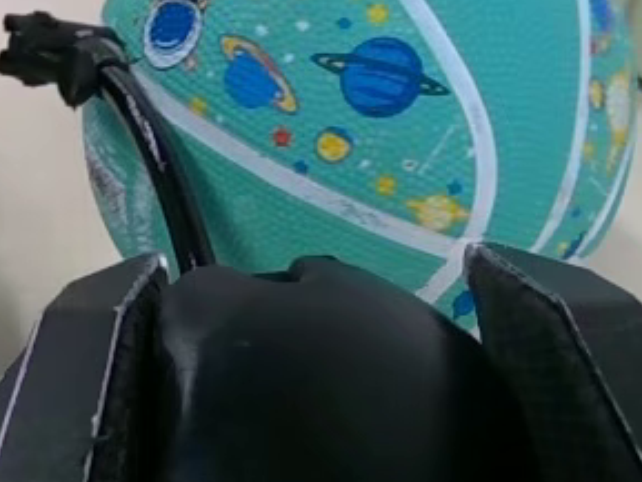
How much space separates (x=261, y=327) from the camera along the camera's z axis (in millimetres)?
79

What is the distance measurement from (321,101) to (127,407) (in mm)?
154

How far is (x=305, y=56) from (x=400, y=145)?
0.032m

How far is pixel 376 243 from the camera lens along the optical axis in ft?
0.726

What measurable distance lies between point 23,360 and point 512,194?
17.2 cm

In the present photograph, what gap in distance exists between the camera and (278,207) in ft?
0.727

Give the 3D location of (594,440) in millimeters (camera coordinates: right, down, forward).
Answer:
(20, 15, 68)

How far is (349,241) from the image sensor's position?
221 mm

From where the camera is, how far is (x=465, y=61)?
0.709ft

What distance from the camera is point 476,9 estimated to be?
0.218 m

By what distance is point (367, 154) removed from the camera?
0.709ft

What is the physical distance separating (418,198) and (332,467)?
0.153 metres

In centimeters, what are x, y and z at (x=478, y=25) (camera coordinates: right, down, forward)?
(3.8, -5.3, 21.8)

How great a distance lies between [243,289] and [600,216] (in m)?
0.189

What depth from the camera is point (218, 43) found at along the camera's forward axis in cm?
22.2

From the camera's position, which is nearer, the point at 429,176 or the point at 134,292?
the point at 134,292

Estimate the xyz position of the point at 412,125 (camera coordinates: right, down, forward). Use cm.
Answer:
(2.2, -2.8, 21.5)

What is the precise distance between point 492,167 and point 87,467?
0.174 m

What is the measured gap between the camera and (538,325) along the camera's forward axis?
0.078 metres

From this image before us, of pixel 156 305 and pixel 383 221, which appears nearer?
pixel 156 305

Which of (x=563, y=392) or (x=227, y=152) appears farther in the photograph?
(x=227, y=152)
